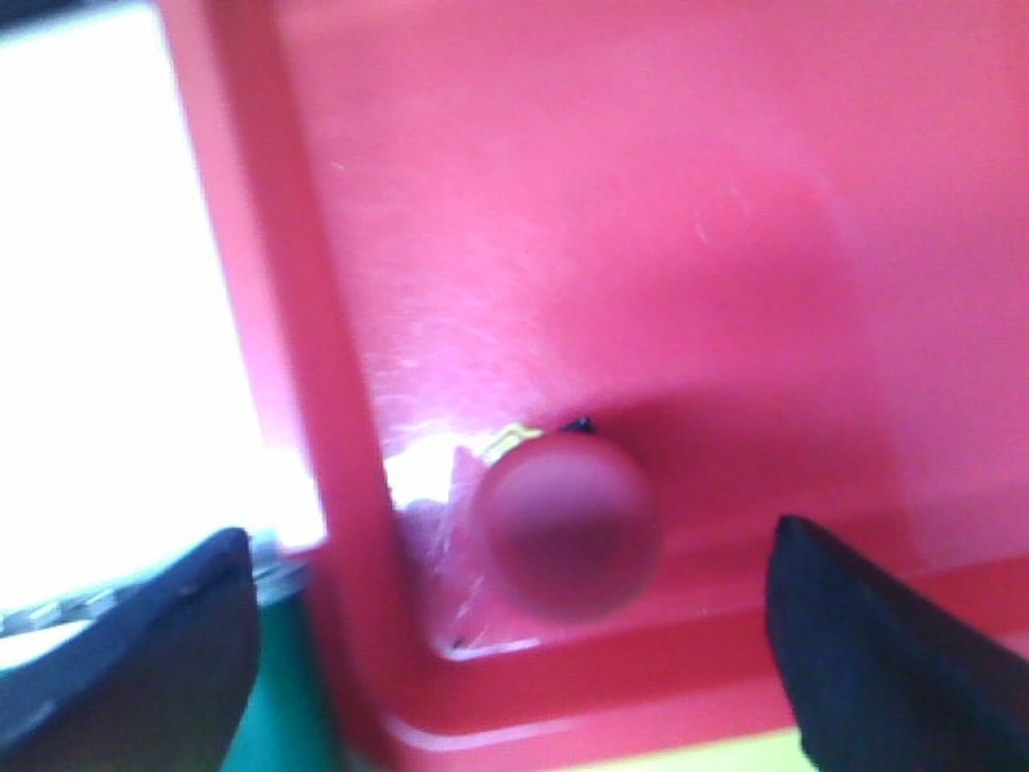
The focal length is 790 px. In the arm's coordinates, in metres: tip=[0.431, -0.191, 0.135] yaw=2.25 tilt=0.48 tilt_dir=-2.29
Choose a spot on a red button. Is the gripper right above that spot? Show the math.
Red button: pixel (568, 528)
Where the gripper would land: (546, 552)
Offset right in the image ≈ 0.004 m
Offset up in the image ≈ 0.005 m
Image right, in the arm's axes = (cos(yaw), sin(yaw)) = (cos(2.25), sin(2.25)) = (-0.628, 0.778)
Image up, in the arm's axes = (-sin(yaw), cos(yaw)) = (-0.778, -0.628)
Move = offset right · image right + offset up · image up = 0.004 · (-0.628, 0.778) + 0.005 · (-0.778, -0.628) = (-0.006, 0.000) m
New position = tip + move = (0.431, -0.191) + (-0.006, 0.000) = (0.425, -0.191) m
Length of the move = √((-0.006)² + 0.000²) = 0.006 m
Lined up (within 0.02 m)? 0.006 < 0.02, so yes
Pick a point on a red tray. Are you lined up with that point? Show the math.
Red tray: pixel (643, 209)
Where the gripper would land: (546, 552)
Offset right in the image ≈ 0.026 m
Offset up in the image ≈ 0.088 m
Image right, in the arm's axes = (cos(yaw), sin(yaw)) = (cos(2.25), sin(2.25)) = (-0.628, 0.778)
Image up, in the arm's axes = (-sin(yaw), cos(yaw)) = (-0.778, -0.628)
Move = offset right · image right + offset up · image up = 0.026 · (-0.628, 0.778) + 0.088 · (-0.778, -0.628) = (-0.085, -0.035) m
New position = tip + move = (0.431, -0.191) + (-0.085, -0.035) = (0.346, -0.226) m
Length of the move = √((-0.085)² + (-0.035)²) = 0.092 m
Lined up (within 0.02 m)? 0.092 ≥ 0.02, so no
